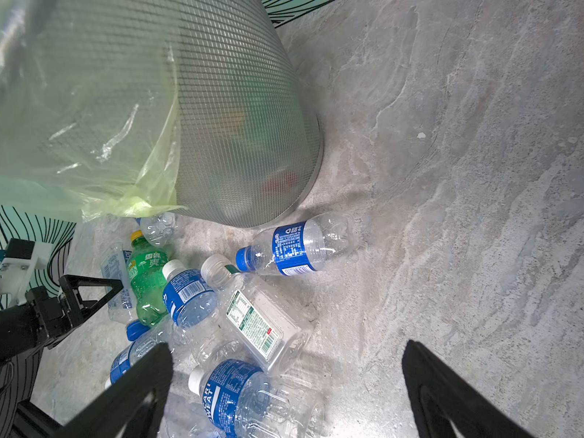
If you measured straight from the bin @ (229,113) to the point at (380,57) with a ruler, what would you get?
26.2 cm

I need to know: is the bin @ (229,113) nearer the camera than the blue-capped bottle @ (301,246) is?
yes

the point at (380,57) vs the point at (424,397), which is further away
the point at (380,57)

